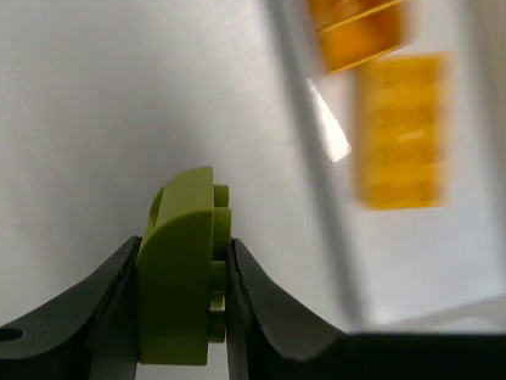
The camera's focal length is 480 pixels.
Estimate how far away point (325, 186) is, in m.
0.223
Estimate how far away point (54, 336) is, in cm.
7.3
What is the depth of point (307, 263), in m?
0.233
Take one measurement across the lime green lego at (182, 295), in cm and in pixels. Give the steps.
True span: about 5.7 cm
Edge pixels: (180, 363), (186, 172)
Apparent span = sqrt((186 - 180)^2 + (363 - 172)^2) = 191 px
